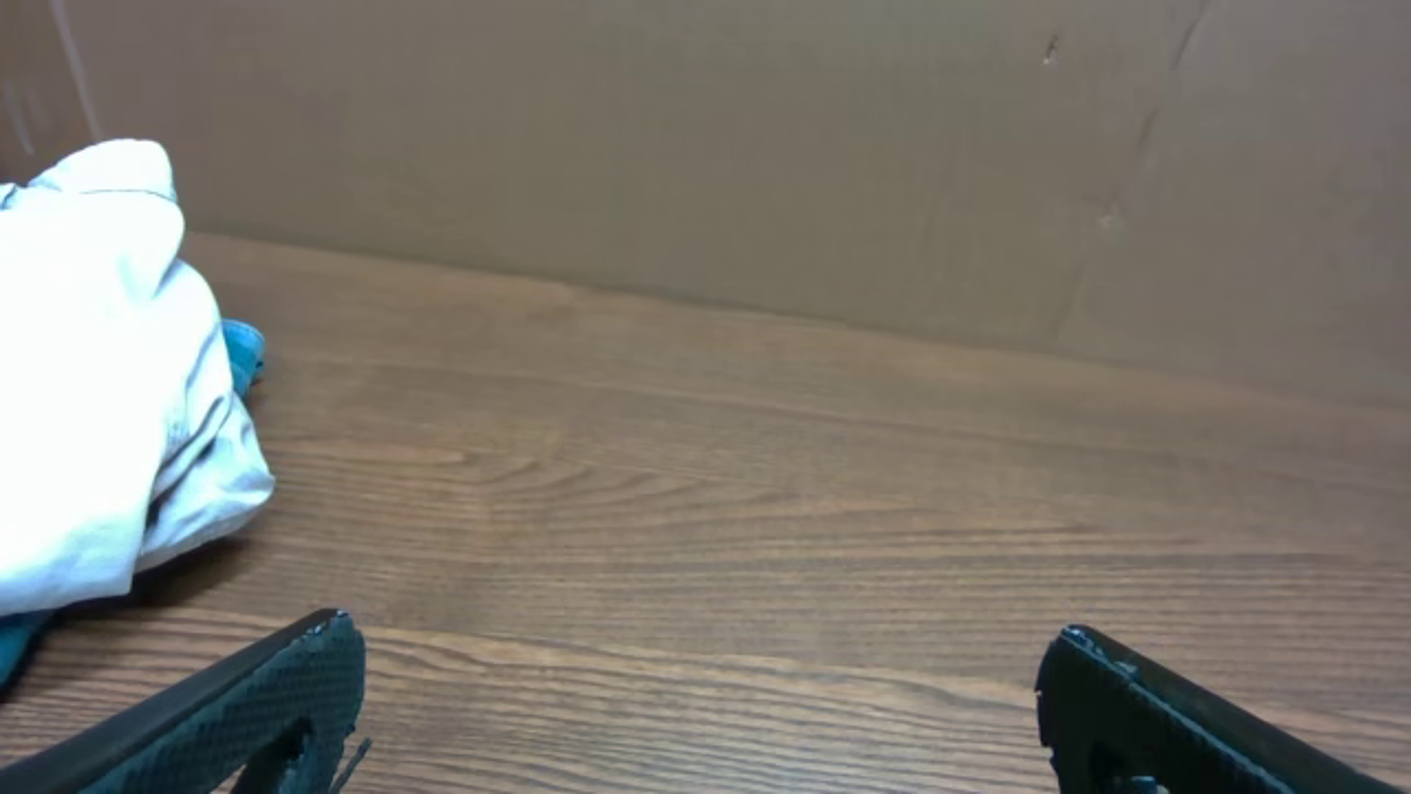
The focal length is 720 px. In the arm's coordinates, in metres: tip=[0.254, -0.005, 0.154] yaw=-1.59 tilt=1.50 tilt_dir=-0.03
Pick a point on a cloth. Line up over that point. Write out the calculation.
Cloth: at (135, 473)
Where the gripper would land: below the picture
Error right in the picture: about -0.179 m
Error up in the picture: about 0.129 m
Picture right, in the arm's axes = (cos(yaw), sin(yaw)) = (cos(-1.59), sin(-1.59)) = (-0.019, -1.000)
Picture up, in the arm's axes = (-sin(yaw), cos(yaw)) = (1.000, -0.019)
Move = error right * picture right + error up * picture up = -0.179 * (-0.019, -1.000) + 0.129 * (1.000, -0.019) = (0.132, 0.177) m
New position = tip + move = (0.254, -0.005) + (0.132, 0.177) = (0.386, 0.172) m
Length of the move = sqrt(0.132^2 + 0.177^2) = 0.221 m
Lined up already (within 0.02 m)? 0.221 >= 0.02, so no
